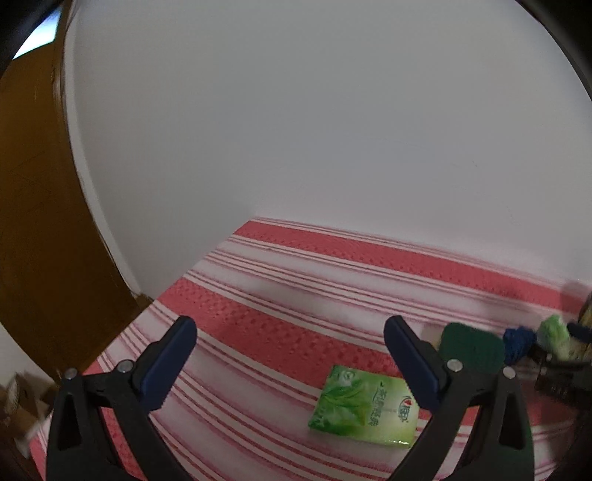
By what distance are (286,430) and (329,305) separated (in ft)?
0.531

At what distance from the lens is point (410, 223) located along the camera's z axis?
34.1 cm

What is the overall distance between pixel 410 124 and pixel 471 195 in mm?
143

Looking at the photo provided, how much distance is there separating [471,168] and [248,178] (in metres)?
0.406

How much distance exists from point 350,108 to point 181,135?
0.394 metres

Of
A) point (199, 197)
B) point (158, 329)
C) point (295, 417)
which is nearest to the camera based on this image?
point (295, 417)

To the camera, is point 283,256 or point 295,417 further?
point 283,256

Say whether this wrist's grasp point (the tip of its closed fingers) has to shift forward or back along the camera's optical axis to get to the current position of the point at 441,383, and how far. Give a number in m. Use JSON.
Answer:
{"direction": "back", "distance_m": 0.077}

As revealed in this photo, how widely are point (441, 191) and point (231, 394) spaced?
38.6cm

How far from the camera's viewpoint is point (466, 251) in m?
0.304

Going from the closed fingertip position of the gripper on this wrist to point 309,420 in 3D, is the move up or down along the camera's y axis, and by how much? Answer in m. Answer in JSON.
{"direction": "down", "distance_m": 0.116}

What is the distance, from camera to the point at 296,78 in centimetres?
28.9

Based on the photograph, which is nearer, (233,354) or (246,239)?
(233,354)

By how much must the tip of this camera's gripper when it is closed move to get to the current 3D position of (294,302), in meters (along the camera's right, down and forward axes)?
(0.003, 0.029, 0.157)

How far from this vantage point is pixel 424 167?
283 mm

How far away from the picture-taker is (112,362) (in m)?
0.211

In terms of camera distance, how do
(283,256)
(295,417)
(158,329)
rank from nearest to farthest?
(295,417) → (158,329) → (283,256)

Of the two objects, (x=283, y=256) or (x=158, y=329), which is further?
(x=283, y=256)

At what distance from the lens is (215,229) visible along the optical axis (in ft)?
1.854

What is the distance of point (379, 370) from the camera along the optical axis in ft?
0.647

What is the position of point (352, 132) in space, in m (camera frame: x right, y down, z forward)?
(0.093, -0.183, 0.306)

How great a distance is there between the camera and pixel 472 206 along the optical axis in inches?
10.63

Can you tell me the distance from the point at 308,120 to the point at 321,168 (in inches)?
3.41

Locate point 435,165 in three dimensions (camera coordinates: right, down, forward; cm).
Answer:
(21.3, -12.9, 27.2)

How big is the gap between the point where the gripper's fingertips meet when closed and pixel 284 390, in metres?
0.114

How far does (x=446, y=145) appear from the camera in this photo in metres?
0.247

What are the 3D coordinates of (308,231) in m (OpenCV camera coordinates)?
(0.030, -0.039, 0.424)
